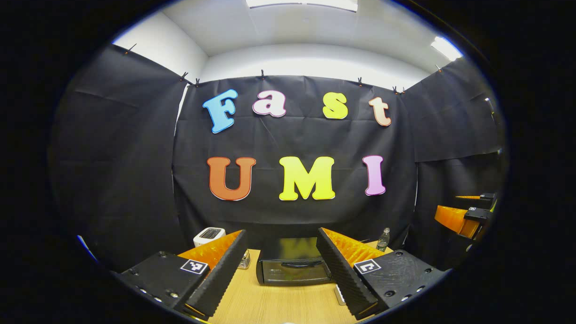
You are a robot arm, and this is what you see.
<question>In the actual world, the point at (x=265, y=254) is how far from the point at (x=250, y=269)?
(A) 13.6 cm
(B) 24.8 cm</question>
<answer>(B) 24.8 cm</answer>
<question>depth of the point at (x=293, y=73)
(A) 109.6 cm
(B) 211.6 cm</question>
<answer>(A) 109.6 cm</answer>
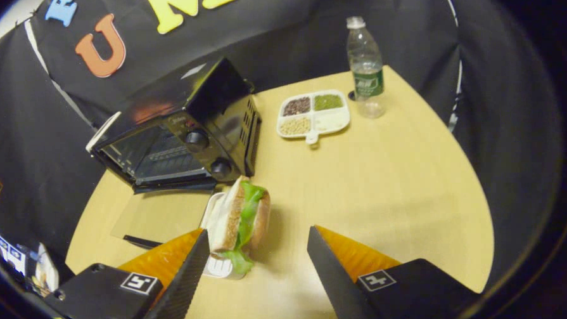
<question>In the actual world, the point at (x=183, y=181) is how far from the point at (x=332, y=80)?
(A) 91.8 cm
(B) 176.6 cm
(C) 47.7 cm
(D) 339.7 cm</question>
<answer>(C) 47.7 cm</answer>
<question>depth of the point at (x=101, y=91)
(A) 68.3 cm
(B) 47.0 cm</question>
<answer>(A) 68.3 cm</answer>
